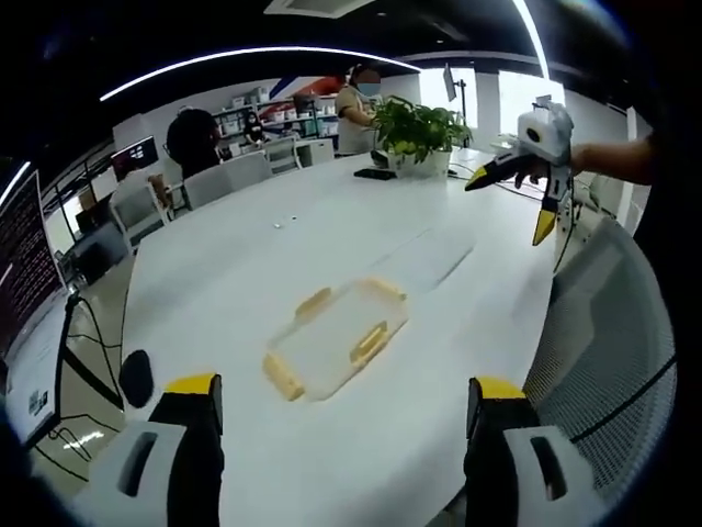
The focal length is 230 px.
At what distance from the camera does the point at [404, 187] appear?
726 mm

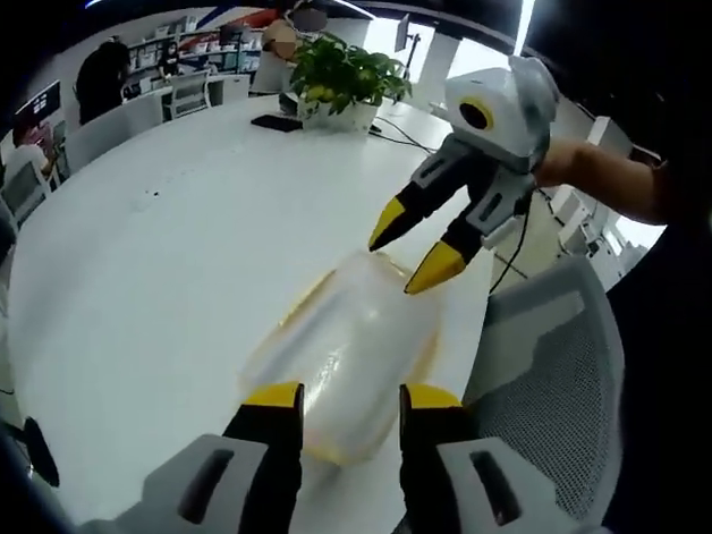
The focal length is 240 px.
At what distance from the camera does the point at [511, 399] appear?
203 mm

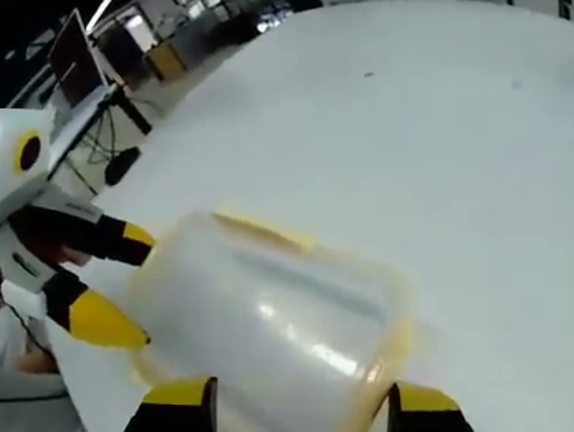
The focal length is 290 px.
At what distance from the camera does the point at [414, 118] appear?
281 mm

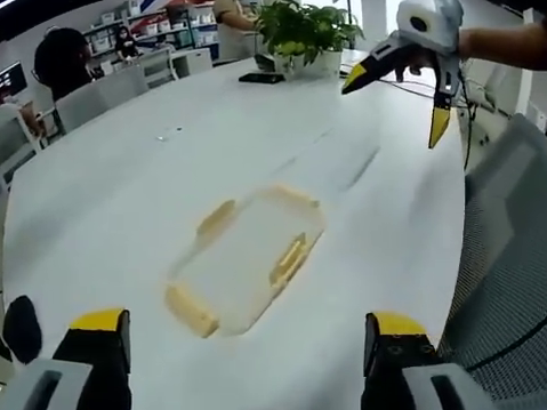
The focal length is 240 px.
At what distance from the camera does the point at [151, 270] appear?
239 mm

